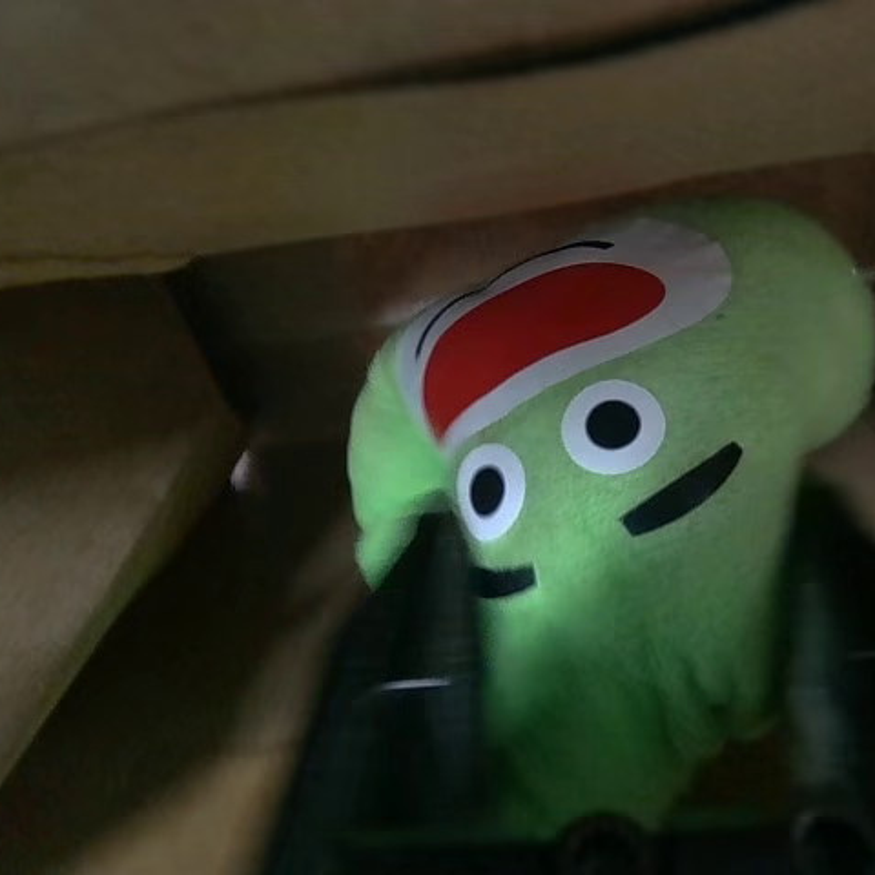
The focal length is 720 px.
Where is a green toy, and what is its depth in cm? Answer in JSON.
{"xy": [615, 409], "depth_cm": 8.3}
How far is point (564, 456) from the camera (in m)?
0.08
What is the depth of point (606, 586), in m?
0.08
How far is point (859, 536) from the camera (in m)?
0.08
